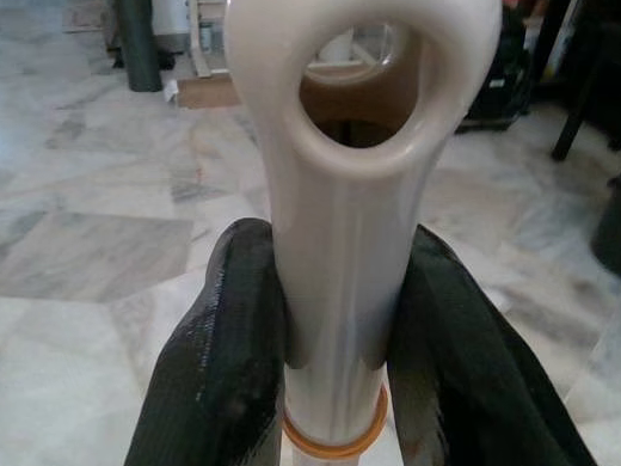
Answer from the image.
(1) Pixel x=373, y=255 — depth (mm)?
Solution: 68 millimetres
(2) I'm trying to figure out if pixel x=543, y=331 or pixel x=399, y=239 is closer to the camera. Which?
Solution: pixel x=399, y=239
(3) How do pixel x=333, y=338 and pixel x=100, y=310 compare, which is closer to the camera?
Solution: pixel x=333, y=338
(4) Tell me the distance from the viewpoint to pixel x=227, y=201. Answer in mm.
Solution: 1337 millimetres
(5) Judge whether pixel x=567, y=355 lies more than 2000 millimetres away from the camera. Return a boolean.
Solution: false
